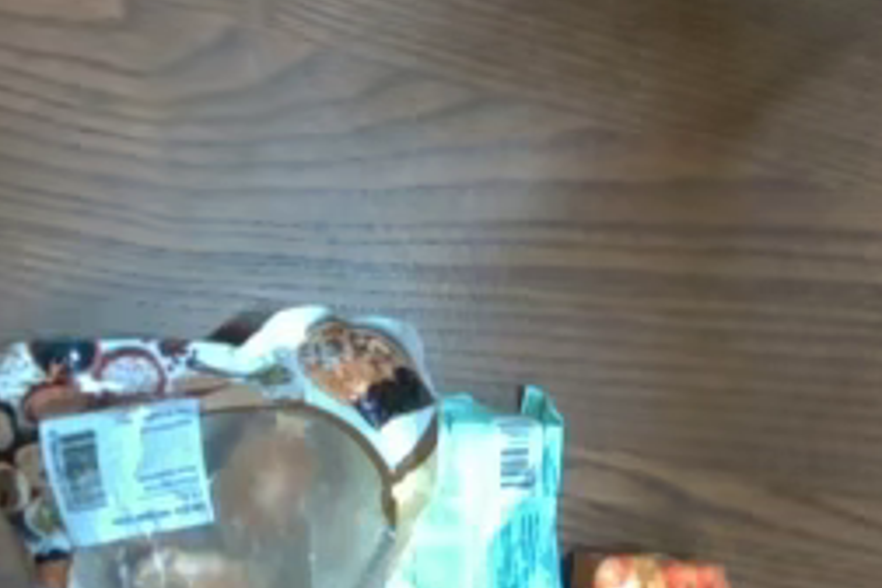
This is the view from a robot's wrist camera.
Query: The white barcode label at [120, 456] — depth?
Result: Maybe 341 mm.
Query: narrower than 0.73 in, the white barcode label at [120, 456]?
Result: No
